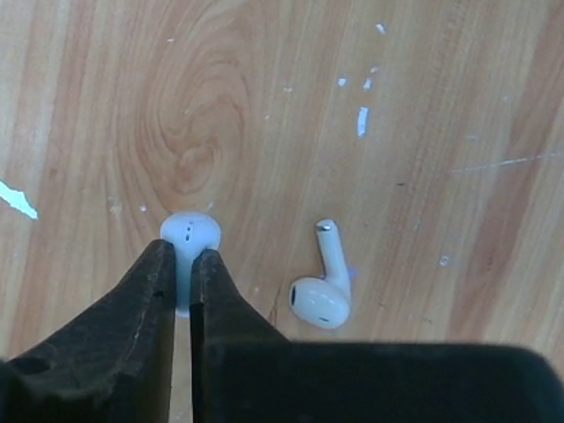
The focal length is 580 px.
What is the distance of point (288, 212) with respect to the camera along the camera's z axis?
17.6cm

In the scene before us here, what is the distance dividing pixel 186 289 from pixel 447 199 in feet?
0.326

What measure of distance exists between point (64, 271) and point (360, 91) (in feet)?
0.329

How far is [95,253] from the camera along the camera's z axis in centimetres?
16.5

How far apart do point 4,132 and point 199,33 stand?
0.059 m

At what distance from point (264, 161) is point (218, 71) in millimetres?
29

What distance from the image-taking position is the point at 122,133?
6.19 inches

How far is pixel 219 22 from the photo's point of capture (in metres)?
0.155

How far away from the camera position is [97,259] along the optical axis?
0.166 meters

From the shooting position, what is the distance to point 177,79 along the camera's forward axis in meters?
0.157

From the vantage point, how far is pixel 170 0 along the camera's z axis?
0.493 feet

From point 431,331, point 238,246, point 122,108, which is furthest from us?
point 431,331

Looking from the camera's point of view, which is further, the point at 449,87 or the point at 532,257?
the point at 532,257

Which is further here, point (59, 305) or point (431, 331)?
point (431, 331)

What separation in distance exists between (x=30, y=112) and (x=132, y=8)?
0.039 m

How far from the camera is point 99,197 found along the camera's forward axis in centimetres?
16.1

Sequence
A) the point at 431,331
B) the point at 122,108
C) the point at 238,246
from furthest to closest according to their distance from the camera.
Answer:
the point at 431,331 → the point at 238,246 → the point at 122,108

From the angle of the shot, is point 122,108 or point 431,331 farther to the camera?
point 431,331

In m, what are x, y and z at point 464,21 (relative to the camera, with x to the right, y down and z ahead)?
(0.052, -0.055, 0.172)

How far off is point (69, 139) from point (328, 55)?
7.6 cm

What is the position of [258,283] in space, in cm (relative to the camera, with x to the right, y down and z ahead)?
(-0.8, 2.2, 18.1)

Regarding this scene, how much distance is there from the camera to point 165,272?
122 millimetres

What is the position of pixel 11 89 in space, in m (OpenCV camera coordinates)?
(-0.072, -0.033, 0.146)
